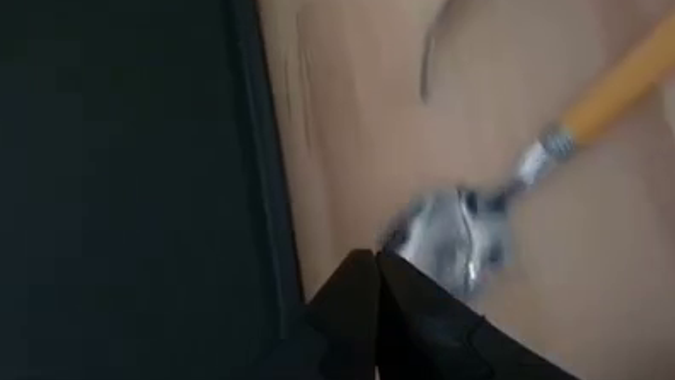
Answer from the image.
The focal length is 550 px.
Input: I want to know how far the spot at pixel (220, 181) is from the camera. A rough figure will do. Write numbers in words.
Output: Two hundred thirty-six millimetres
Input: Which sits further from the lens, the spot at pixel (38, 200) or the spot at pixel (636, 142)?
Output: The spot at pixel (38, 200)
Input: depth from camera for the spot at pixel (527, 58)
A rough figure will do. Write numbers in words.
Output: Two hundred twenty-seven millimetres
Input: The spot at pixel (297, 113) is how far from the camera? A rough figure will do. Write numbers in words.
Output: Two hundred thirty-nine millimetres
Input: What depth does the camera see the spot at pixel (634, 138) at? A rough figure will do. Write numbers in words.
Output: Two hundred fourteen millimetres
Input: Depth estimate for the spot at pixel (459, 179), please. A rough figure will do. Write numbers in words.
Output: Two hundred twenty-three millimetres
